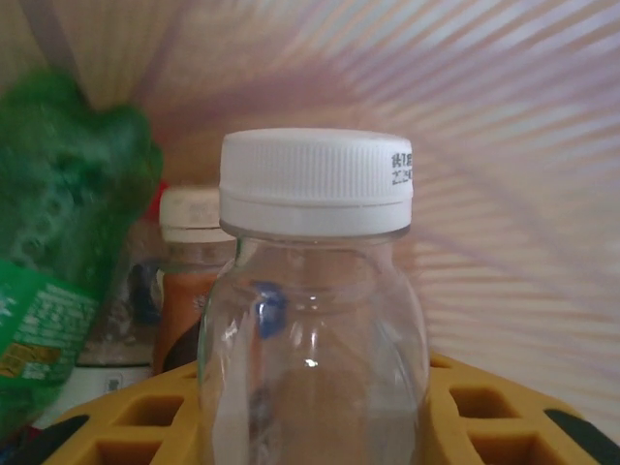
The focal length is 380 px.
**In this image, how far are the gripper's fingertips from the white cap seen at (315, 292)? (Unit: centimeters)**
3 cm in a straight line.

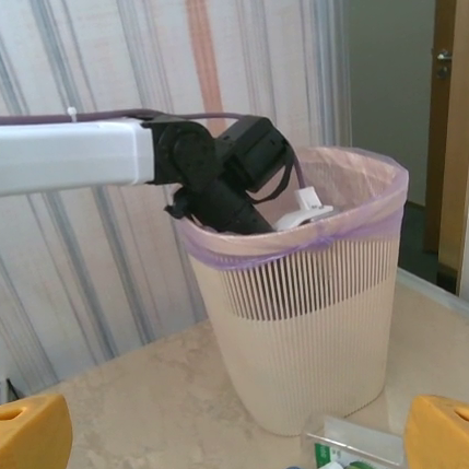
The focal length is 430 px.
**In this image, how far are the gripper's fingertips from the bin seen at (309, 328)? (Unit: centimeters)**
38 cm in a straight line.

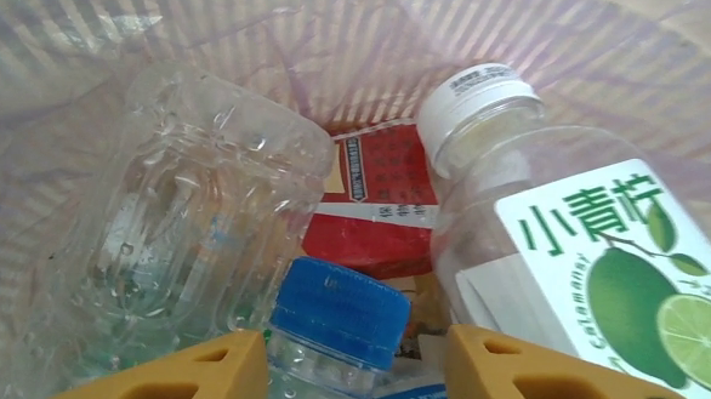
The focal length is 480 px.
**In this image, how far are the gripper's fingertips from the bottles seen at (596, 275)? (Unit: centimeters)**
6 cm in a straight line.

